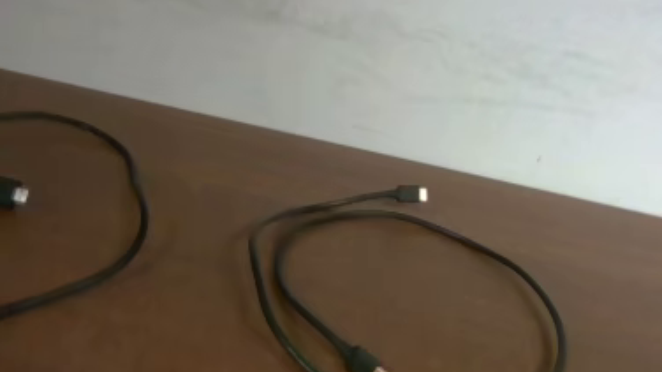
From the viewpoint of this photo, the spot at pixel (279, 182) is 0.532 m away.
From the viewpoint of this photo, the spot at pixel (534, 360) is 0.369 m away.
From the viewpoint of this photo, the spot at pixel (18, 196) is 0.422 m away.
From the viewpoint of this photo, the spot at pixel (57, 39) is 0.641 m away.
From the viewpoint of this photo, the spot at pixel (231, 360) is 0.328 m away.
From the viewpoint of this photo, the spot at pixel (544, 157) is 0.603 m away.
